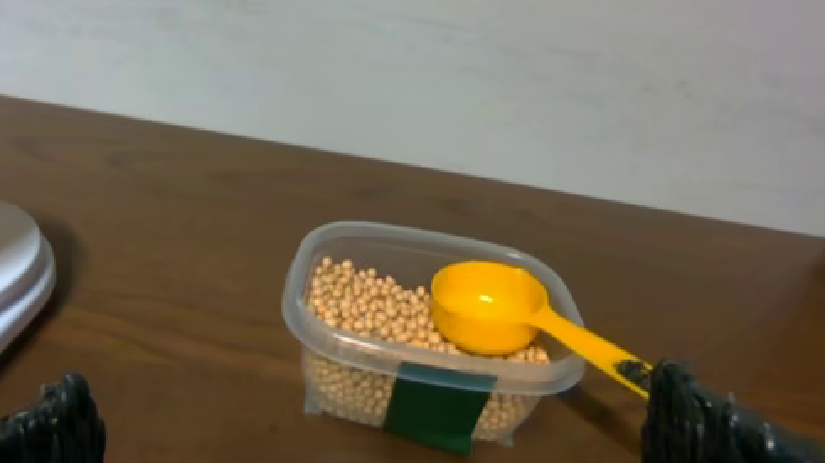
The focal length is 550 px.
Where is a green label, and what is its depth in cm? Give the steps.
Pixel: (431, 415)
Opposite edges: (392, 392), (478, 416)
Size in pixels = sqrt((478 - 392)^2 + (416 - 392)^2) = 89 px
True size ≈ 4.6 cm
Distance from the camera = focal length * true size / size in pixels = 550 * 4.6 / 89 = 28.4 cm
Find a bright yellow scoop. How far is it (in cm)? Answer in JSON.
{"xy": [492, 305], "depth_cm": 32.2}
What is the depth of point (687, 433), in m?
0.079
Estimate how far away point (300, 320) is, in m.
0.264
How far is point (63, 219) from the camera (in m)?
0.432
